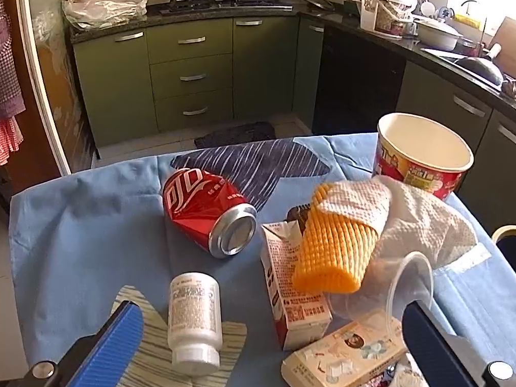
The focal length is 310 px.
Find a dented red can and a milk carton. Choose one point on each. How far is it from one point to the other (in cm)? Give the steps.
Dented red can: at (206, 215), depth ≈ 32.7 cm
Milk carton: at (293, 291), depth ≈ 25.5 cm
Offset in the image plane ≈ 10.8 cm
Depth offset = 32.7 − 25.5 = 7.2 cm
Total distance = √(offset in the image plane² + depth offset²) = √(10.8² + 7.2²) = 13.0 cm
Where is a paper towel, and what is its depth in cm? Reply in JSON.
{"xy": [408, 215], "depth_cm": 28.4}
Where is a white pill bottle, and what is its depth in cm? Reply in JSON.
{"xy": [195, 322], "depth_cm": 23.4}
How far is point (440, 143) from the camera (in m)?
0.389
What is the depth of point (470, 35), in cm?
105.9
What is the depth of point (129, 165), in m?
0.414
